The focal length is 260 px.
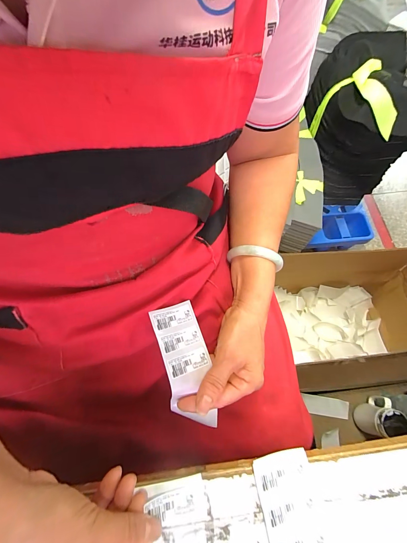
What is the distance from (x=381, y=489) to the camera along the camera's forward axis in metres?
0.24

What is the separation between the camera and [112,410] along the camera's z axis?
343 mm

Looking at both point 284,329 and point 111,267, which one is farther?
point 284,329

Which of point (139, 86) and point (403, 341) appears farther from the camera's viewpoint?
point (403, 341)

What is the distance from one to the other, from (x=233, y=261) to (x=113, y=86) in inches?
8.88

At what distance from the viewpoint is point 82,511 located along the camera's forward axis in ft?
0.59

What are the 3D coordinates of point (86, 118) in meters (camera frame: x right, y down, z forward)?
(-0.066, -0.087, 0.146)

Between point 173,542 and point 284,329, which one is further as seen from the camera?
point 284,329

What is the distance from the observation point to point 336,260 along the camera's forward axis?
1088mm

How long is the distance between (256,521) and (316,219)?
2.633ft

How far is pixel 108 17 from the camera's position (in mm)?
133

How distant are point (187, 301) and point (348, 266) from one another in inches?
37.67

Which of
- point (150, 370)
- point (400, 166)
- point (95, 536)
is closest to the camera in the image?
point (95, 536)

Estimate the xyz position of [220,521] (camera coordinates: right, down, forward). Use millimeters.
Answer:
(15, 221, 227)

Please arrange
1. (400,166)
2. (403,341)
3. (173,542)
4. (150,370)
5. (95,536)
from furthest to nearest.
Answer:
(400,166) > (403,341) > (150,370) > (173,542) > (95,536)

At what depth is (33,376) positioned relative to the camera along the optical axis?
30.2cm

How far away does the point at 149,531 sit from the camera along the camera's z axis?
203mm

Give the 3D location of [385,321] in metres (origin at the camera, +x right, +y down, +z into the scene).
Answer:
(0.693, 0.189, 0.982)

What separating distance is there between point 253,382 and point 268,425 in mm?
90

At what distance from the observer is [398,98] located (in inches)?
29.88

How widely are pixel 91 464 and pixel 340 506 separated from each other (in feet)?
0.97

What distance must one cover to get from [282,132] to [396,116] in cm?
71.1

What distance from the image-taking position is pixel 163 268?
0.847 feet
